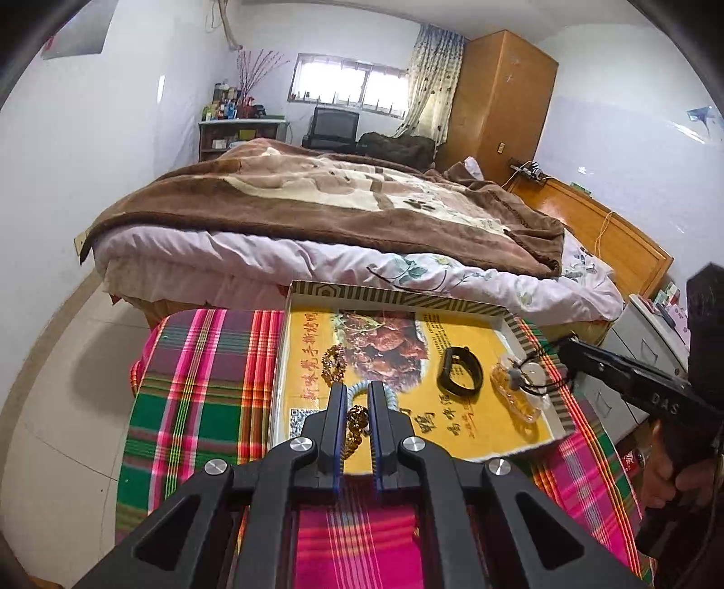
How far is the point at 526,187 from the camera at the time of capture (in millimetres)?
1688

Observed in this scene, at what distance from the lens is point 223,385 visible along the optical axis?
24.2 cm

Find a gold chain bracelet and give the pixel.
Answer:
[355, 423]

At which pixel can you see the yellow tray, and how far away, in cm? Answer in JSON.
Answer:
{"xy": [479, 426], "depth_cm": 25.8}

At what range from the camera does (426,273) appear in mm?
617

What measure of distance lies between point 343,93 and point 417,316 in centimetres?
273.6

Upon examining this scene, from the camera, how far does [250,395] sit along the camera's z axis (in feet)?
0.792

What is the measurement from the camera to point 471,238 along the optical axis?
911 millimetres

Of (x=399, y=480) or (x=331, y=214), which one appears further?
(x=331, y=214)

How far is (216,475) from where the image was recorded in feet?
0.197

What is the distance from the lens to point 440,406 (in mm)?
270

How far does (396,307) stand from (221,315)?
0.747 ft

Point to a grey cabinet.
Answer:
(652, 344)

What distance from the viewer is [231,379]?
0.250m

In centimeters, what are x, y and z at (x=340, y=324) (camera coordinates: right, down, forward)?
(-2.2, 0.9, 33.8)

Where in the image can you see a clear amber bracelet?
(516,394)

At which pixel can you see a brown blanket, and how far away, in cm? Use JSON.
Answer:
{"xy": [343, 204], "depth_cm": 83.2}

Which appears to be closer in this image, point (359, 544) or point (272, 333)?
point (359, 544)

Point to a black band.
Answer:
(459, 373)

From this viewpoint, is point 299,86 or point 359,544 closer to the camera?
point 359,544

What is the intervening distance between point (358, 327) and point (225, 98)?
8.848 feet

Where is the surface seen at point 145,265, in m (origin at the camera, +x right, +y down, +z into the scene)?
(-0.477, -0.116, 0.481)

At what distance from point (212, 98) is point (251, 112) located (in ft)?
1.383
